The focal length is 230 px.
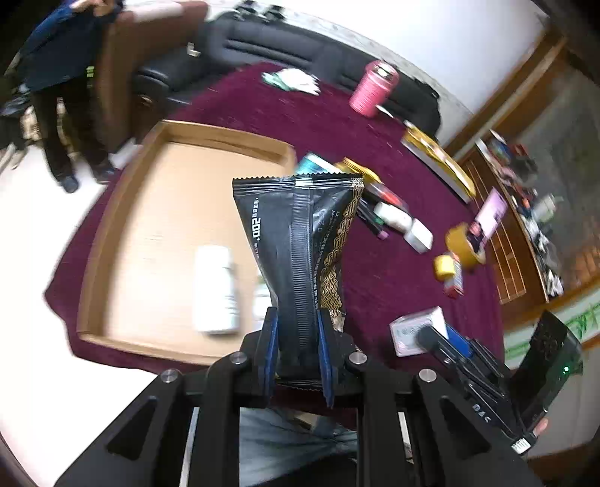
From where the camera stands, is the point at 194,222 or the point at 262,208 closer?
the point at 262,208

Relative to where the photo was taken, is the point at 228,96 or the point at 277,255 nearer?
the point at 277,255

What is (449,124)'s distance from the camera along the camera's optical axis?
1429mm

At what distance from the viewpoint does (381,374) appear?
67mm

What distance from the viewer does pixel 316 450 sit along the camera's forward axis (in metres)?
0.304

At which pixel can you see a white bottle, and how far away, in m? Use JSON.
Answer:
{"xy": [216, 289], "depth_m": 0.196}

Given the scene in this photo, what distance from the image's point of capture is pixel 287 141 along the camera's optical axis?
0.401 meters

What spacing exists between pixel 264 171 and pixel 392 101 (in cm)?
153.1

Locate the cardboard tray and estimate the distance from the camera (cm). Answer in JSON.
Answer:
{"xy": [124, 210], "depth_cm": 20.3}

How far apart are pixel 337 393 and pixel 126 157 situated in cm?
163.3

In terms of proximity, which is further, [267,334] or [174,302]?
[174,302]

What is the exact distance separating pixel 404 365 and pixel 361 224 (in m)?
0.228

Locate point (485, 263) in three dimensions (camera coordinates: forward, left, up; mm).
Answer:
(507, -547, -25)

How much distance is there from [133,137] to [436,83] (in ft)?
7.497

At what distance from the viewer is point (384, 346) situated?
0.910ft

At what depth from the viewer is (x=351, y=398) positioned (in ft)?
0.212

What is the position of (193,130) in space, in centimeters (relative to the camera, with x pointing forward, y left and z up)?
(28.3, 15.5, 18.4)

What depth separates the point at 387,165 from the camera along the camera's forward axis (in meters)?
0.501

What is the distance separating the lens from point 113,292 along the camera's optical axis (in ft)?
0.584
